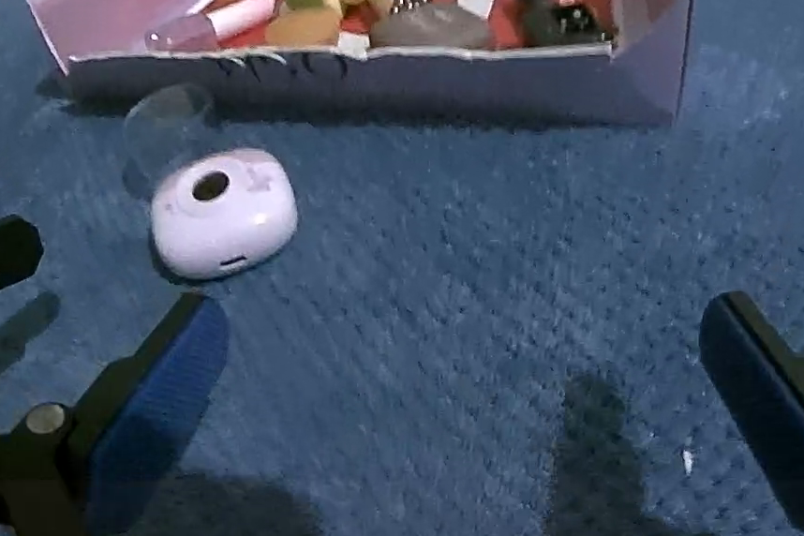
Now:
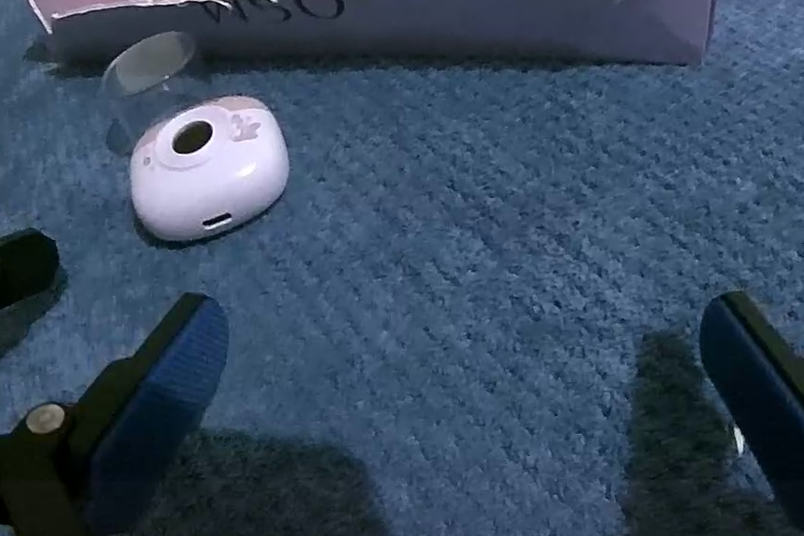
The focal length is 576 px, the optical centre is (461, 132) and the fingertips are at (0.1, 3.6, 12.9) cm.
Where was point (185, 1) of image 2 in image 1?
[200, 56]
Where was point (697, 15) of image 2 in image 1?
[669, 84]
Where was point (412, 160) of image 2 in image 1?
[408, 212]
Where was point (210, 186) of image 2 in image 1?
[226, 231]
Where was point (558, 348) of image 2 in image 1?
[532, 381]
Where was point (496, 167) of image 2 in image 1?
[482, 221]
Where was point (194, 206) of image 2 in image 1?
[212, 248]
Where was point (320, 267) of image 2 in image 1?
[326, 307]
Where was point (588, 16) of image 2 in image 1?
[570, 84]
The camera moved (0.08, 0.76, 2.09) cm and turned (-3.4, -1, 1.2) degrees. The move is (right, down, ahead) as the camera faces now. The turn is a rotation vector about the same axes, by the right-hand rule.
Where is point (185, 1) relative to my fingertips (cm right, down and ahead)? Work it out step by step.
In image 1: (200, 56)
Lens distortion: too large to triangulate
Depth ≈ 19.5 cm
Right of the camera ≈ -10.4 cm
Down from the camera ≈ -4.9 cm
Offset = (right, down, depth) − fingertips = (-10.4, -4.9, 19.5) − (0.1, 3.6, 12.9) = (-10.5, -8.5, 6.6) cm
Is that point where the fingertips would close? no
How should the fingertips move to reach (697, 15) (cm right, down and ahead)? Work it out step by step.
In image 1: (669, 84)
Lens distortion: too large to triangulate
Depth ≈ 17.9 cm
Right of the camera ≈ 7.9 cm
Down from the camera ≈ -3.9 cm
Offset = (right, down, depth) − fingertips = (7.9, -3.9, 17.9) − (0.1, 3.6, 12.9) = (7.8, -7.5, 5.0) cm
Is that point where the fingertips would close? no
